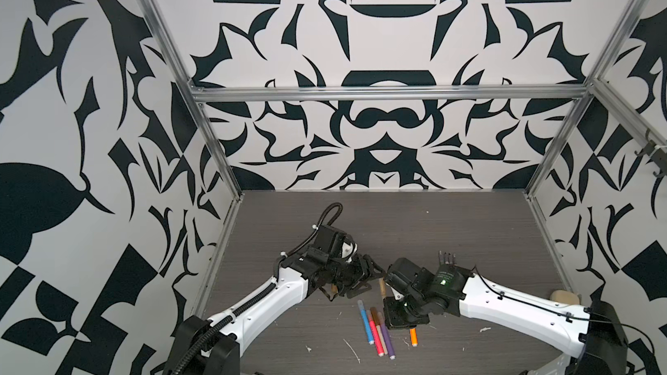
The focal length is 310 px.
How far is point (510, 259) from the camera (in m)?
1.033
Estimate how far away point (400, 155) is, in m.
1.154
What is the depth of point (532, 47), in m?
0.866
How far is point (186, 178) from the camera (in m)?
0.960
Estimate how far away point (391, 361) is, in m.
0.829
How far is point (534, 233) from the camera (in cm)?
114.6
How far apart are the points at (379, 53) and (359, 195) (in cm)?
53.8
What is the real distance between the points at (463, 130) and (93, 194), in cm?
102.9
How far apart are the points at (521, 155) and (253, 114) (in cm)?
95.7
